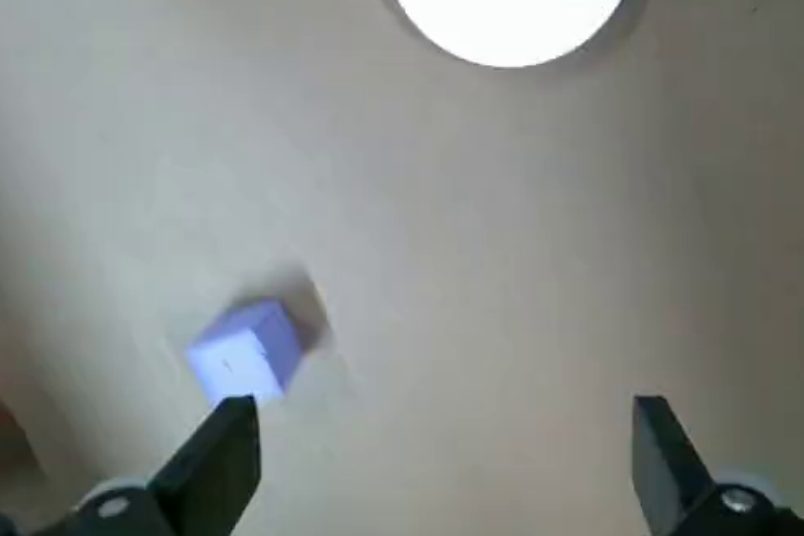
(1) How much distance separates the camera from the purple block in cm?
Solution: Judging by eye, the purple block is 48.8 centimetres from the camera.
(2) Measure the sideways offset of the purple block from the jaws. Measure in cm.
Solution: Compared with the fingertips, the purple block sits off to the side by 17.8 centimetres to the left.
